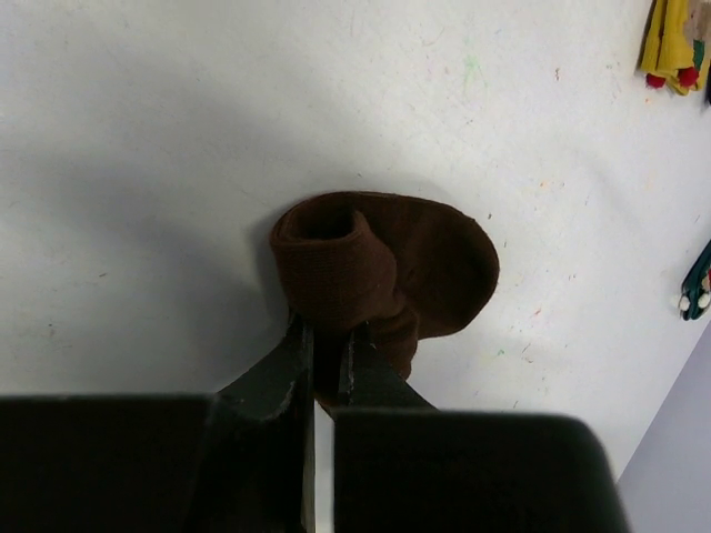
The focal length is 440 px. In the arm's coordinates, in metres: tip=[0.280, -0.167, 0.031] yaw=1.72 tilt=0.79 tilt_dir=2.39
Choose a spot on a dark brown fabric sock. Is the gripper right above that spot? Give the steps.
Dark brown fabric sock: pixel (339, 282)
Going straight down, the gripper lands at: (299, 294)
Error right in the image: about -0.008 m, ignoring height (the point only appears right of the landing spot because of the viewpoint)
Error up in the image: about 0.021 m
Image right, in the arm's axes = (cos(yaw), sin(yaw)) = (cos(1.72), sin(1.72)) = (-0.149, 0.989)
Image up, in the arm's axes = (-sin(yaw), cos(yaw)) = (-0.989, -0.149)
Move = error right * image right + error up * image up = -0.008 * (-0.149, 0.989) + 0.021 * (-0.989, -0.149) = (-0.020, -0.011) m
Goal = tip + move = (0.280, -0.167) + (-0.020, -0.011) = (0.260, -0.178) m
Distance to move = sqrt((-0.020)^2 + (-0.011)^2) = 0.023 m
Lined up (within 0.02 m)? 0.023 >= 0.02, so no
